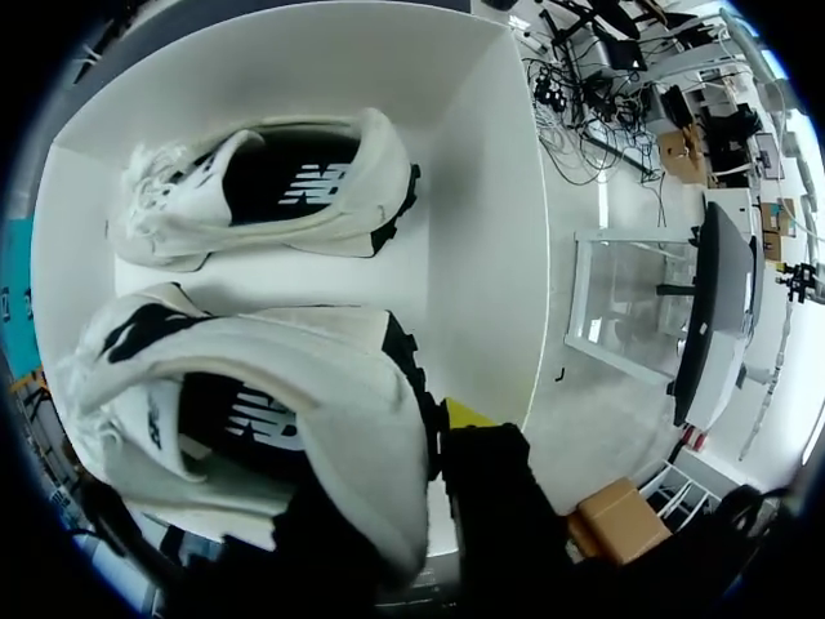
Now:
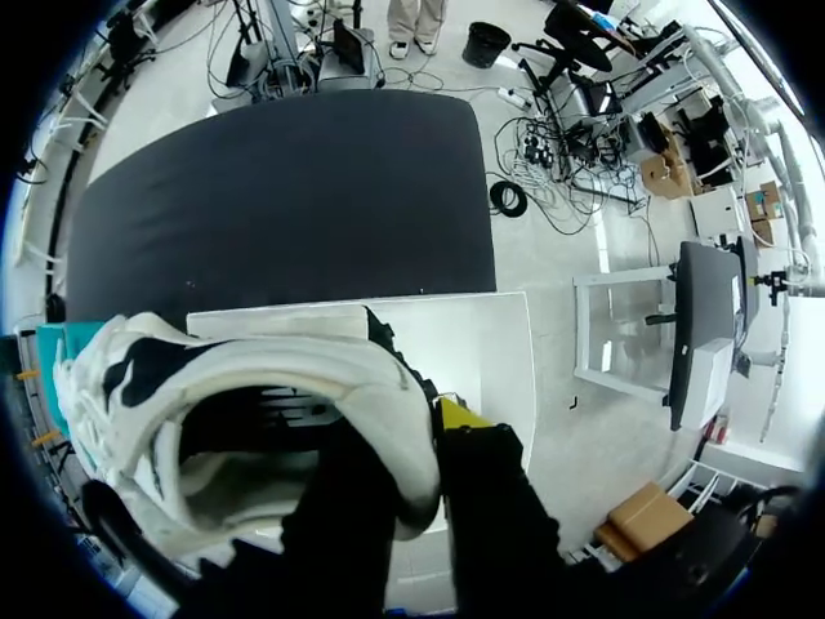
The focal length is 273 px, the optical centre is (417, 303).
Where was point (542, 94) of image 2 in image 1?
[560, 44]
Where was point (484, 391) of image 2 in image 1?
[434, 294]
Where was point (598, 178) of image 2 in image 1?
[614, 134]
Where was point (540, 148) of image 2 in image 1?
[553, 90]
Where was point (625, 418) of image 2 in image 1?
[611, 402]
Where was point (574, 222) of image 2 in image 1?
[582, 173]
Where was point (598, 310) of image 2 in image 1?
[598, 275]
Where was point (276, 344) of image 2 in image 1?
moved
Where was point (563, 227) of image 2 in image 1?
[570, 175]
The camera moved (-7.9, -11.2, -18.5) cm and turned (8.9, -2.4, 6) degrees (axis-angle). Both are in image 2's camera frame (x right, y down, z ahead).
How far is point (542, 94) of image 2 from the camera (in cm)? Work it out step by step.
Match in image 1: (560, 44)
Lens distortion: too large to triangulate
Estimated depth ≈ 123.6 cm
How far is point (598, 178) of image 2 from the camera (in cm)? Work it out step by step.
Match in image 1: (614, 134)
Lens distortion: too large to triangulate
Estimated depth ≈ 125.0 cm
